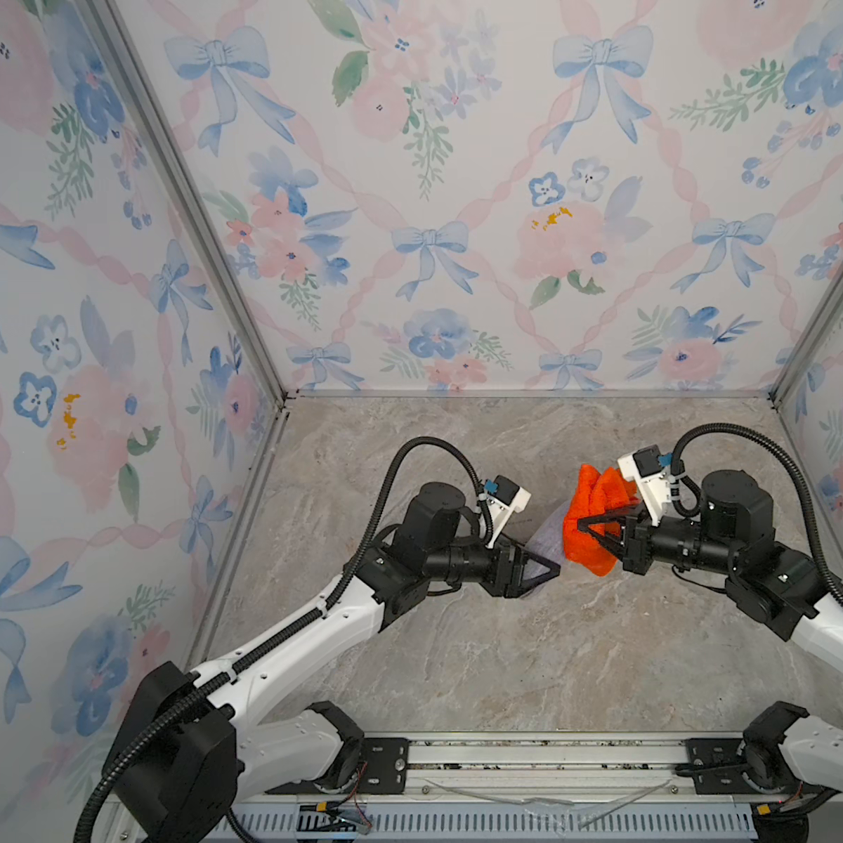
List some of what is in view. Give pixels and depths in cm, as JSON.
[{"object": "aluminium base rail", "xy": [482, 787], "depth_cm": 74.7}]
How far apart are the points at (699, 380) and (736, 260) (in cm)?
31.2
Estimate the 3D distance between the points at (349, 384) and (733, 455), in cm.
88.6
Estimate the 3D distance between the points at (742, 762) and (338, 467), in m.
0.869
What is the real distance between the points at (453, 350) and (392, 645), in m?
0.634
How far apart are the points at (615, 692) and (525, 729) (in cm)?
15.3
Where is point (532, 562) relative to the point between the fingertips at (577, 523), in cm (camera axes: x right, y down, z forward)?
-5.7, 6.5, 5.9
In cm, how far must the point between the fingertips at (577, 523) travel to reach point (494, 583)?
13.8
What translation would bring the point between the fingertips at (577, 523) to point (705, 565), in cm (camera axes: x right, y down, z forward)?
13.5, 3.7, -8.9
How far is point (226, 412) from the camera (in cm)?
106.3
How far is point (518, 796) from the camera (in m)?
0.736
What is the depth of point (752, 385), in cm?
127.2
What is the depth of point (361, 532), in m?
0.999
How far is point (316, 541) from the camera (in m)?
0.994
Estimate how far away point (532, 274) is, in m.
1.037
